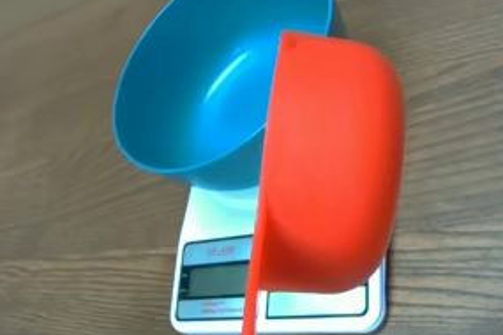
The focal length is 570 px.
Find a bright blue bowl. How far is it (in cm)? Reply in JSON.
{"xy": [195, 81], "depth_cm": 43.3}
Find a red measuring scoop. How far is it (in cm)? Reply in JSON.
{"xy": [336, 108], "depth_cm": 11.4}
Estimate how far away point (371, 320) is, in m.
0.31
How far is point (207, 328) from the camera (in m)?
0.37
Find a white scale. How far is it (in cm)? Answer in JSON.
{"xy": [216, 240], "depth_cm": 39.4}
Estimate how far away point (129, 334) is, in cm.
42.9
